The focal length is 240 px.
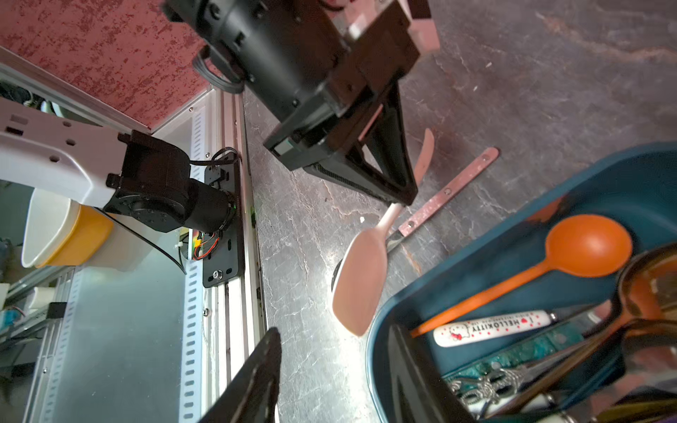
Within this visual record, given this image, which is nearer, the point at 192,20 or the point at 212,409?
the point at 212,409

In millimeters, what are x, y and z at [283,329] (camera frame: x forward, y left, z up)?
(276, 59, -133)

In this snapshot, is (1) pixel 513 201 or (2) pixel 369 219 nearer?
(1) pixel 513 201

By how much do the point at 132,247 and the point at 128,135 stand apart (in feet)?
1.047

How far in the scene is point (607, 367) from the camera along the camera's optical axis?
15.1 cm

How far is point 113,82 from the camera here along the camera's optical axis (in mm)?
478

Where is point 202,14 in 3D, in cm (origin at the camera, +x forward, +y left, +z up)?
(10.8, 6.0, 8.2)

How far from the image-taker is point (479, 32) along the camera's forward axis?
0.905 feet

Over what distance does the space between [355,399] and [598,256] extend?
0.728ft

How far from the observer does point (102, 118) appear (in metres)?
0.501

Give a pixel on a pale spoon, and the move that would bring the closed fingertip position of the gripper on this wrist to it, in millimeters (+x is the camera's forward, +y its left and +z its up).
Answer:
(360, 279), offset (54, -16, 8)

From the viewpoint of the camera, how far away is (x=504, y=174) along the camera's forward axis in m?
0.223

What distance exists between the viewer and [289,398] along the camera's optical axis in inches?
9.86

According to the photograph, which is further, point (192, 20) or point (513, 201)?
point (513, 201)

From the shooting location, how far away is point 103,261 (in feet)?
1.631

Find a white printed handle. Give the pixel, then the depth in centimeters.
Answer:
(491,328), 18.4 centimeters

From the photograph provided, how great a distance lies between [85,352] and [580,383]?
2.263ft

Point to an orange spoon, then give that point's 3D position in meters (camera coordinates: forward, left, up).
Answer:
(586, 249), at (0.170, -0.181, -0.029)

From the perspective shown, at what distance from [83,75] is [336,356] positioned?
65.1 cm

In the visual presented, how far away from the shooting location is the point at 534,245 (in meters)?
0.193

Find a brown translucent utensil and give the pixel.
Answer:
(623, 293)
